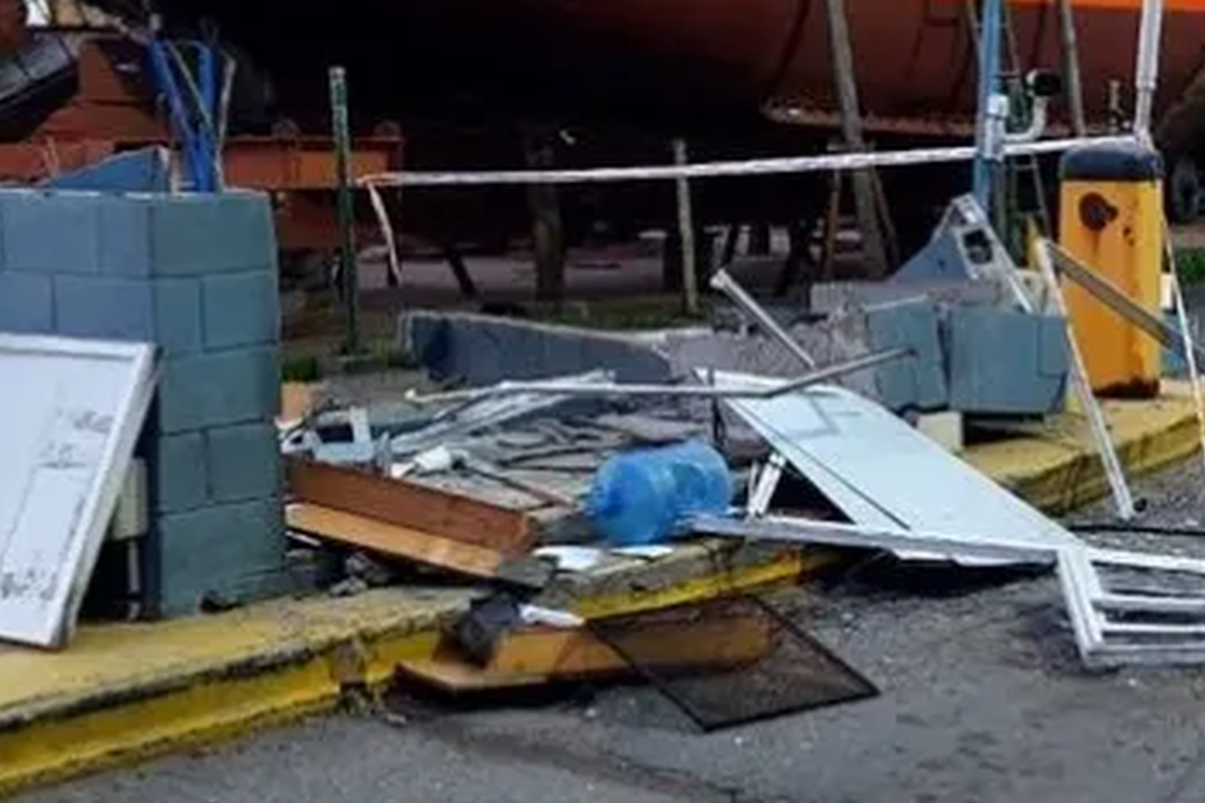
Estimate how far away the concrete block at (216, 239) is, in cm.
645.3
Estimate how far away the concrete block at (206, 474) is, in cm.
659.4
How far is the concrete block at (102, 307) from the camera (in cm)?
644.9
